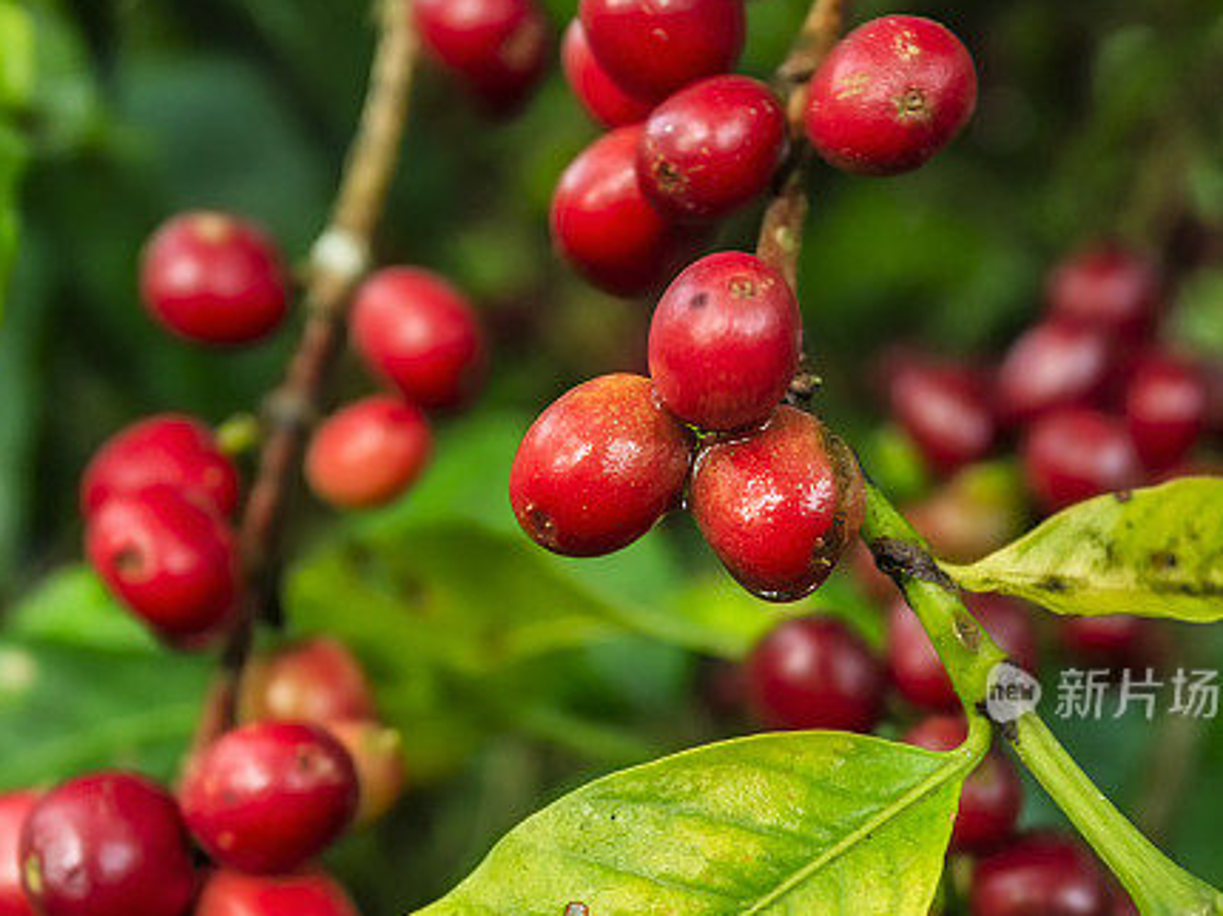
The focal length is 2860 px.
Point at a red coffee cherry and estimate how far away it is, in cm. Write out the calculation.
Position in the image: (780, 504)
Edges: (769, 598), (789, 408)
Span in pixels = √((789 − 769)² + (598 − 408)²) = 191 px
Physical span ≈ 1.5 cm
Depth = focal length × physical span ÷ span in pixels = 2860 × 1.5 ÷ 191 = 22.5 cm
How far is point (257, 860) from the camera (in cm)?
25.3
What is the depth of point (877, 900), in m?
0.230
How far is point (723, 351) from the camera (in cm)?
22.2
